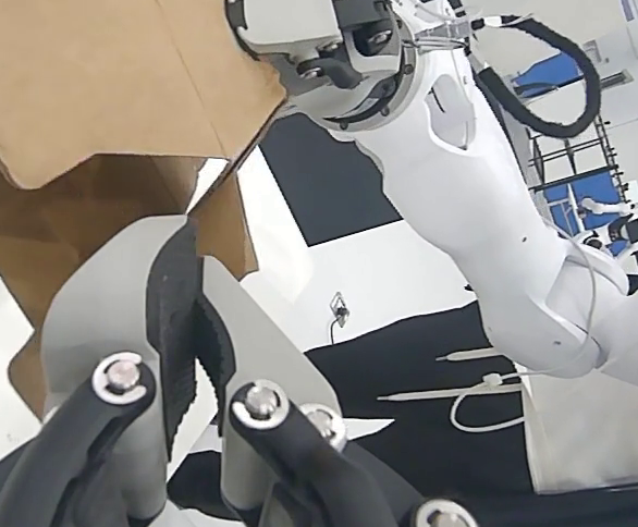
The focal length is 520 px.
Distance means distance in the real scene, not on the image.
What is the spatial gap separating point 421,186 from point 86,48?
30.5cm

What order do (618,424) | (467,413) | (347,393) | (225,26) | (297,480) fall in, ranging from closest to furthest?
(297,480)
(225,26)
(618,424)
(467,413)
(347,393)

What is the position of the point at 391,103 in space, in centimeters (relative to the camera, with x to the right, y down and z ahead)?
(4.0, -9.0, 30.9)

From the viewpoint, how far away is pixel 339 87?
251mm

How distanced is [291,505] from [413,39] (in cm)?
27.7

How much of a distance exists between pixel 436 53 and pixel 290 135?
966 mm

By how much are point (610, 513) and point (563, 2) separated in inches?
33.36

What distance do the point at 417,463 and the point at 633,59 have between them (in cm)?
771.2

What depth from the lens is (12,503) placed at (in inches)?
2.47

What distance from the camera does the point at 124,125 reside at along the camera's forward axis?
0.372 ft

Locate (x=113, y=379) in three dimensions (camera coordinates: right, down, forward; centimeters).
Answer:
(-3.3, 1.9, 8.0)

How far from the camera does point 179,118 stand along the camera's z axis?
0.131m

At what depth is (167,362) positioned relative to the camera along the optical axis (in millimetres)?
105

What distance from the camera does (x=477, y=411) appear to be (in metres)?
0.837

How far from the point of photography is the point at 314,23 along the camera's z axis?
0.192 metres

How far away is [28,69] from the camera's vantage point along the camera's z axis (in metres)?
0.093

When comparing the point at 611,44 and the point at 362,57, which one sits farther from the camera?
the point at 611,44

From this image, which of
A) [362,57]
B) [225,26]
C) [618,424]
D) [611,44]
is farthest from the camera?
[611,44]

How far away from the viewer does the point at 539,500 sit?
0.760 metres

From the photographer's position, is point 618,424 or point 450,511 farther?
point 618,424

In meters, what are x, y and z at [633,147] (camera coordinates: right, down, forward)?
(3.505, -1.313, 6.695)

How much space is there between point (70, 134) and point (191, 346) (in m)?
0.054

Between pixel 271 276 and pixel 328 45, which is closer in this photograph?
pixel 328 45
